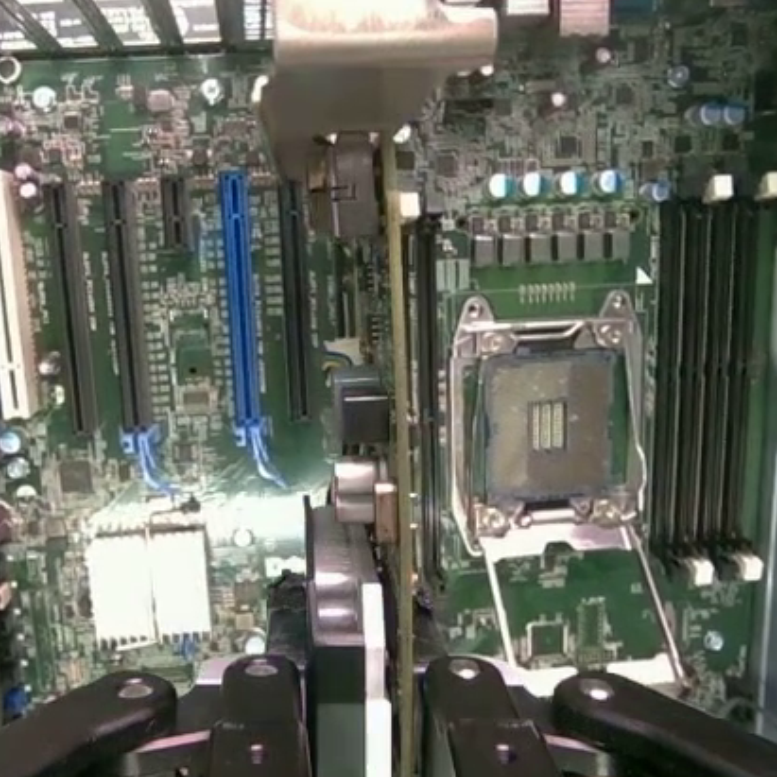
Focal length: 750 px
(1) In a left-right mirrored copy of the photo, which side of the gpu at (x=350, y=579) is the processor socket at (x=549, y=418) on, left or right?
Solution: Left
(2) If the picture were mirrored vertically, on which side of the gpu at (x=350, y=579) would the processor socket at (x=549, y=418) show up, right or left?
Solution: Right
(3) To make 'the gpu at (x=350, y=579) is ___ the camera than the processor socket at (x=549, y=418)' true, which would you put in the blank, farther from or closer to?
Solution: Closer to
